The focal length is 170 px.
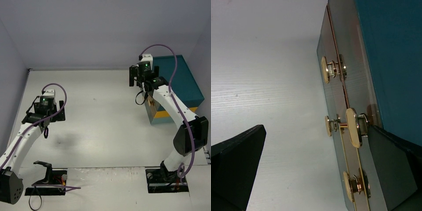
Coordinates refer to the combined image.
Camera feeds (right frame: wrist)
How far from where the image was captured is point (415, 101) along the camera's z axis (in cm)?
13.7

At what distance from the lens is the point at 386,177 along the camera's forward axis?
0.111m

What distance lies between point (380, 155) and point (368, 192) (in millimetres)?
94

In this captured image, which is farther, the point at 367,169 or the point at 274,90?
the point at 274,90

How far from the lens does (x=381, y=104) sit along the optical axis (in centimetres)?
13.3

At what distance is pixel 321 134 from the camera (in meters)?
0.356

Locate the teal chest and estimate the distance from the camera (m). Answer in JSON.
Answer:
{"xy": [409, 66], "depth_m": 0.140}

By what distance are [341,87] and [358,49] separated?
7.5 cm

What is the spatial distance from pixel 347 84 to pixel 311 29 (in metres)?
0.237

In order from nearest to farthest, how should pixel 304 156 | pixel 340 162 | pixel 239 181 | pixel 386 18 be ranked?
pixel 239 181
pixel 386 18
pixel 340 162
pixel 304 156

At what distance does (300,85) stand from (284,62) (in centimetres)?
5.8

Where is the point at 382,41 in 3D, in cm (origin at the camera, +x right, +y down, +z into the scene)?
(5.4, -5.2, 14.0)

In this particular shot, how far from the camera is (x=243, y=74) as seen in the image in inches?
13.89

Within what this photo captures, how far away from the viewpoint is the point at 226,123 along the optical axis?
1.110 feet

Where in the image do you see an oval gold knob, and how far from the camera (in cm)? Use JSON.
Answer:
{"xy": [353, 127], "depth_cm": 16.6}

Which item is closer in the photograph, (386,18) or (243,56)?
(386,18)

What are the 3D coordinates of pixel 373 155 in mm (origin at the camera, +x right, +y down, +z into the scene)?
(44, 39, 134)

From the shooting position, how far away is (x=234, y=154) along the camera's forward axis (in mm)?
97

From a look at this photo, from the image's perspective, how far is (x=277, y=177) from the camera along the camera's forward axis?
1.108 feet
